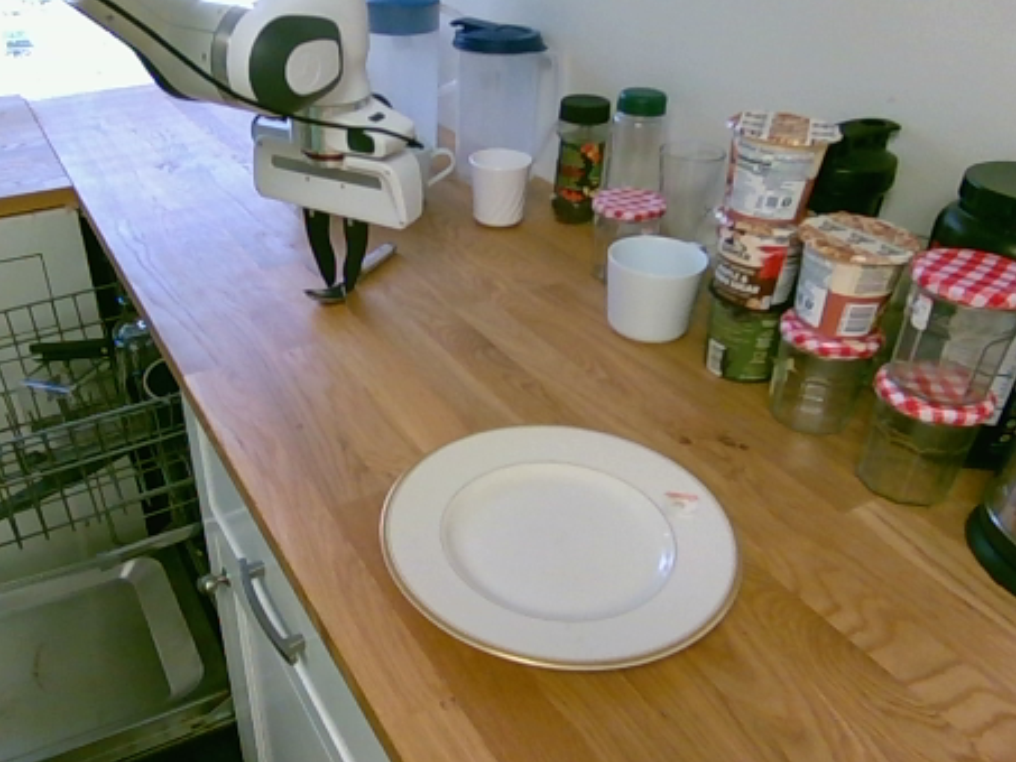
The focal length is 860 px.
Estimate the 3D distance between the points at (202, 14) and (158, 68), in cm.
6.9
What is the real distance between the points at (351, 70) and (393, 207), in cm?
13.7
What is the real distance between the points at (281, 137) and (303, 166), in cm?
3.8
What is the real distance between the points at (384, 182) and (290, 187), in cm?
12.9
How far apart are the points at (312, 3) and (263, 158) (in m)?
0.21
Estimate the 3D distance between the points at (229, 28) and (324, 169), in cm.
19.2
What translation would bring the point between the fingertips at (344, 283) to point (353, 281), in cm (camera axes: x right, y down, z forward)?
1.2, 0.1, -2.5
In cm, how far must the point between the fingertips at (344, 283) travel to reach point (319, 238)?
6.1
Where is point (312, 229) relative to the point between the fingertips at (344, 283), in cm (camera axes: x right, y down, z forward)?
-3.2, -5.6, -3.2
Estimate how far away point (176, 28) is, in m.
0.78
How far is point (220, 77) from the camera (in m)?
0.76
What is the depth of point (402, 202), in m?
0.87
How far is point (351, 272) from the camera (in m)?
0.97
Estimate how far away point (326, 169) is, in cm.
90.6
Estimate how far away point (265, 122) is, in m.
0.93
